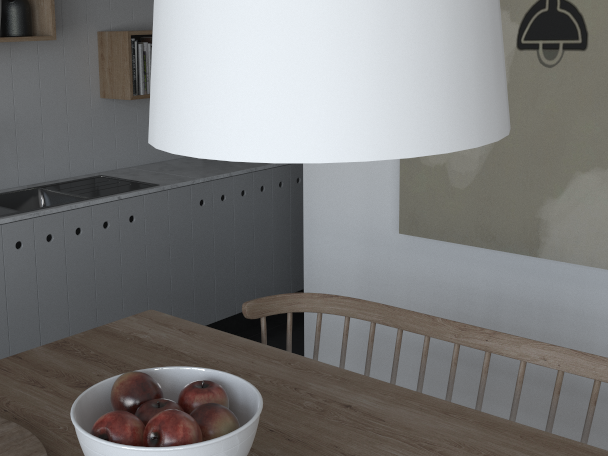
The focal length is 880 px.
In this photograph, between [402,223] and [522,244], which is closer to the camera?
[522,244]

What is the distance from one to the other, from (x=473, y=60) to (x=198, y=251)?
3.57m

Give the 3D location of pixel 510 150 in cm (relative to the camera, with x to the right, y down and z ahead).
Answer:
(63, -24, 275)

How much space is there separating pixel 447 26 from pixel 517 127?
186cm

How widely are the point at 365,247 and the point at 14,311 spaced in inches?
59.5

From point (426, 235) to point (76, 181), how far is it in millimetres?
2061

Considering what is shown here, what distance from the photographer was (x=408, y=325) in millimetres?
2232

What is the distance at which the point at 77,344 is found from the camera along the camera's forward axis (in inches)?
85.5

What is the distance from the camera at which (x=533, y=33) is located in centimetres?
263

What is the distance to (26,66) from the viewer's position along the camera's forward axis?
4.14m

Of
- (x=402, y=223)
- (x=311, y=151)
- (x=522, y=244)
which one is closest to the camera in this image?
(x=311, y=151)

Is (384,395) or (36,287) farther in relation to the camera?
(36,287)

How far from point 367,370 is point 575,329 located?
841mm

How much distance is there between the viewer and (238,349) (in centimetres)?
214

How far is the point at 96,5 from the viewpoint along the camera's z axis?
4.41m

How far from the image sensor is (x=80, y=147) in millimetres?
4468

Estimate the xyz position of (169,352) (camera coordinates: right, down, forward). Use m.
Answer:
(-0.32, 0.30, 2.12)

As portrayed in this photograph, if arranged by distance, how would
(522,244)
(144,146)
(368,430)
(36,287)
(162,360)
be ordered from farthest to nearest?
(144,146) > (36,287) > (522,244) > (162,360) > (368,430)

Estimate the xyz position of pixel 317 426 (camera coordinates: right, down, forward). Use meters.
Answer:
(0.03, 0.38, 1.75)

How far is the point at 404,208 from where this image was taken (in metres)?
3.03

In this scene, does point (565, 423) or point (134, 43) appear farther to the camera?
point (134, 43)

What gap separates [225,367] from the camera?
6.68 feet

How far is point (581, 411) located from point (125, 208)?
2156mm
